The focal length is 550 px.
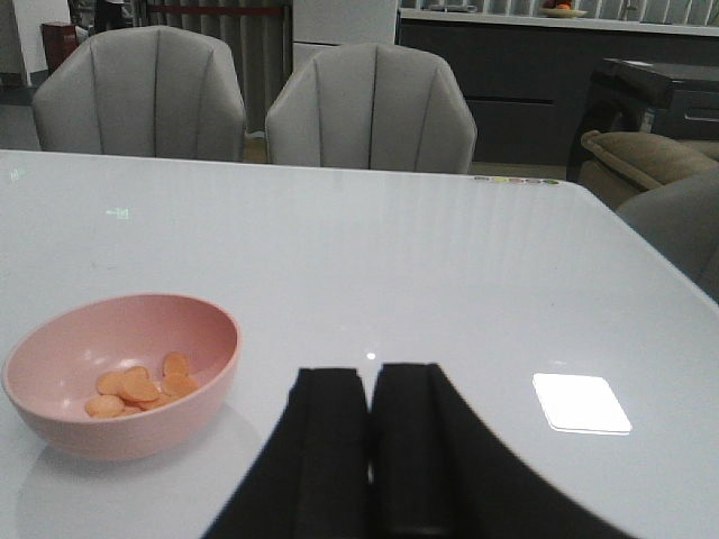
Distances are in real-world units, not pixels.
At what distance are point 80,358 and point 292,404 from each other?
1.008 feet

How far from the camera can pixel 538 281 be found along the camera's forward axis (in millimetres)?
583

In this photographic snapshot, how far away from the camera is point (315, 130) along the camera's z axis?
1.29 meters

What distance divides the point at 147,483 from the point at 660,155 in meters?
1.43

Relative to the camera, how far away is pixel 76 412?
1.116 feet

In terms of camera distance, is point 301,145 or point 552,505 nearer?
point 552,505

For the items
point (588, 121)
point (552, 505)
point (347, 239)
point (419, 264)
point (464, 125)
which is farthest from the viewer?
point (588, 121)

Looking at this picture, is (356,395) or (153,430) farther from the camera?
(153,430)

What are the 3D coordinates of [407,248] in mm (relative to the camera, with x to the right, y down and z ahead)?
(59, -9, 642)

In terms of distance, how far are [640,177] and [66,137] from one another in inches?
54.31

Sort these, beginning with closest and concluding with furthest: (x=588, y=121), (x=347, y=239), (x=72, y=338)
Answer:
1. (x=72, y=338)
2. (x=347, y=239)
3. (x=588, y=121)

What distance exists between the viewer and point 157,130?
4.504 feet

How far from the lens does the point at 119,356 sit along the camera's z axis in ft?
1.23

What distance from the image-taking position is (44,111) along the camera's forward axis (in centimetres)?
124.7

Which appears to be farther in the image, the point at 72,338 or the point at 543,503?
the point at 72,338

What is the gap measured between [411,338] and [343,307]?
76mm

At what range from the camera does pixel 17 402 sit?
282mm

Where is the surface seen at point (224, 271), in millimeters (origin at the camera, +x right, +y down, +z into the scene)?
(-135, 15, 565)

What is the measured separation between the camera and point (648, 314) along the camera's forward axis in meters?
0.53

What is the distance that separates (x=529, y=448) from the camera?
363 millimetres

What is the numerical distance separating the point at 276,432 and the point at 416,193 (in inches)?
29.58

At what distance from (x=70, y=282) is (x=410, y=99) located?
36.77 inches

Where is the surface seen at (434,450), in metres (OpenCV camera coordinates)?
(0.012, 0.029, 0.083)
